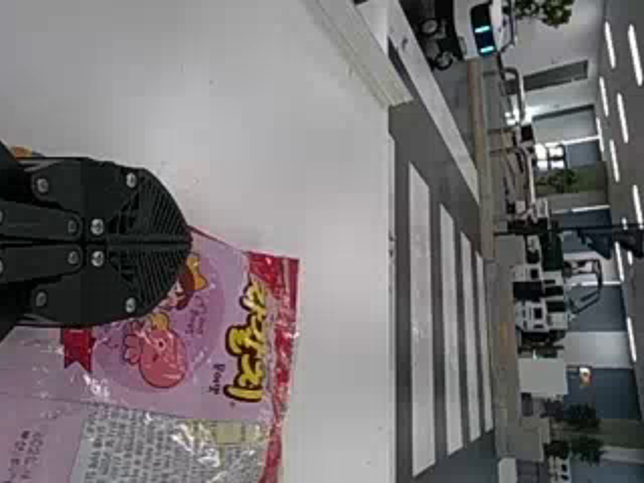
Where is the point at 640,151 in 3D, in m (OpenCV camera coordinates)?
(6.323, -1.779, 8.608)

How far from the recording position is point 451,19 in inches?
162.93

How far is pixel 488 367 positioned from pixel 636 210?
6348 mm

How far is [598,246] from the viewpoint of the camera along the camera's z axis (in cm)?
576.3

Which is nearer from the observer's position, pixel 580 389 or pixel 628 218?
pixel 628 218

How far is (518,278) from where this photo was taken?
861.9 centimetres

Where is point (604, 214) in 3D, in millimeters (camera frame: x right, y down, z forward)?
(8456, -814, 13015)

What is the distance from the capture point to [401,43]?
11.896 feet

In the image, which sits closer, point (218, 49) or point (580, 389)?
point (218, 49)

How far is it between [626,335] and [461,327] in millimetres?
10976

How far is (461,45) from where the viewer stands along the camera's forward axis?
4258 mm

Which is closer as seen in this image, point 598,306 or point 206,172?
point 206,172

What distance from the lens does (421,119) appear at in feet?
12.831

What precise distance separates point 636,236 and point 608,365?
8976mm

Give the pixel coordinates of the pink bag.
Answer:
(220, 353)

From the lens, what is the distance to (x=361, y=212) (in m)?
0.552

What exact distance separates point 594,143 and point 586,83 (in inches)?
76.22

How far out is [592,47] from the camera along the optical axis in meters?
11.710
